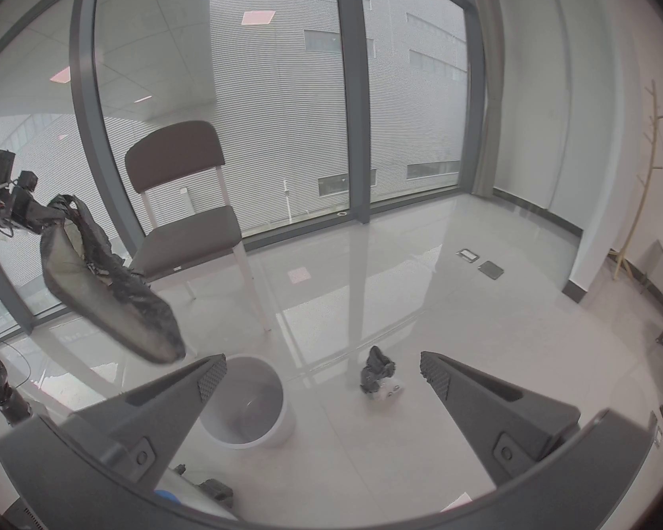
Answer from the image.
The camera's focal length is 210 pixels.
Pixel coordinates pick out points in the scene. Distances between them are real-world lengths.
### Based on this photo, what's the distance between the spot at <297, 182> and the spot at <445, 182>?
Just about 162.5 cm.

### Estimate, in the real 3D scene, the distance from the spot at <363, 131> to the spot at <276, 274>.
That's roughly 100.7 cm.

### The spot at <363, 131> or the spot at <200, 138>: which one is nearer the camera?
Pretty sure it's the spot at <200, 138>.

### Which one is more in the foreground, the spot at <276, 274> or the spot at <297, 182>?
That would be the spot at <276, 274>.

